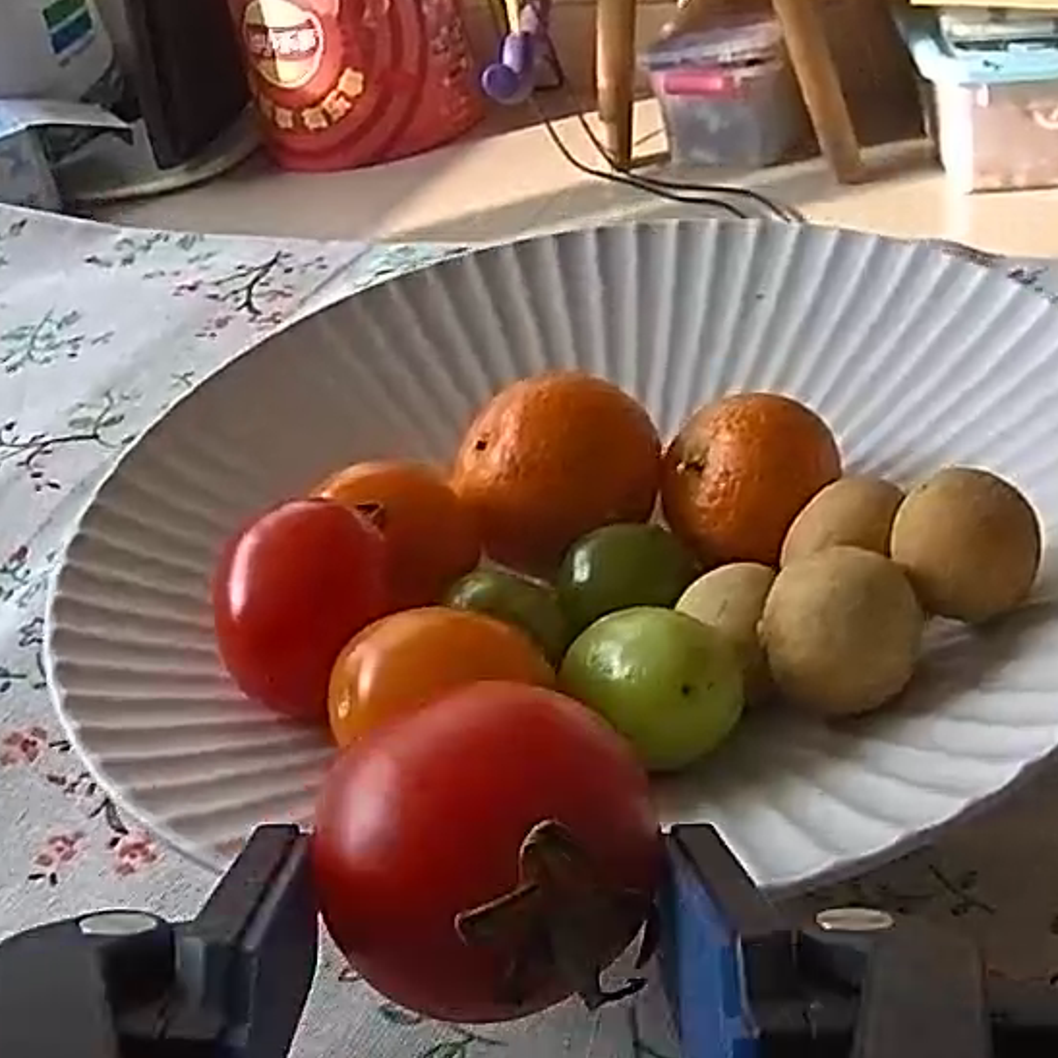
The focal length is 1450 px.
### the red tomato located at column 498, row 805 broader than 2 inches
No.

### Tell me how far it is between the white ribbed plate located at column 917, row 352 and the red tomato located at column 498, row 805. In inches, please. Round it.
8 inches.

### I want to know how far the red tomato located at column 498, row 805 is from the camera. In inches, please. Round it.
5 inches.

